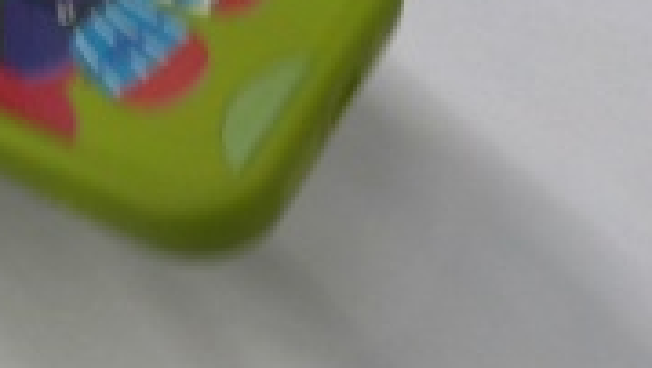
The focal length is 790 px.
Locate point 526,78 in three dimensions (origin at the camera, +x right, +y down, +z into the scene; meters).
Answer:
(0.057, -0.030, 0.236)

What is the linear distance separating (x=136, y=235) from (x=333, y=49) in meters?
0.04

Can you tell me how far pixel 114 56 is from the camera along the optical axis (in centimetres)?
12.7

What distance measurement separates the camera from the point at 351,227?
0.685ft

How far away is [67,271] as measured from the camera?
0.667ft

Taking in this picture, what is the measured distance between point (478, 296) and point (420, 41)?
0.09m

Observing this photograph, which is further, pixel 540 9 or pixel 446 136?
pixel 540 9

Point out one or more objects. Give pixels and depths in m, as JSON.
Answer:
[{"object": "case", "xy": [34, 9], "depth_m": 0.133}]

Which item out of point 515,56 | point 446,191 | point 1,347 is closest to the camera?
point 1,347

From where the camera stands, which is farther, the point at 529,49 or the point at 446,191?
the point at 529,49

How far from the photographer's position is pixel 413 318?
7.61 inches

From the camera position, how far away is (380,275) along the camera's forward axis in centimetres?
20.1

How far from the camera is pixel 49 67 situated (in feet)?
0.41

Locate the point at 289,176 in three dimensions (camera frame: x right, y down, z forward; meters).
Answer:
(-0.006, -0.001, 0.117)

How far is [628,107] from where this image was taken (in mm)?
229

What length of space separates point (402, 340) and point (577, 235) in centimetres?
5.4

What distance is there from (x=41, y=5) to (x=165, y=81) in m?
0.03

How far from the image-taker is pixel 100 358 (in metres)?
0.19
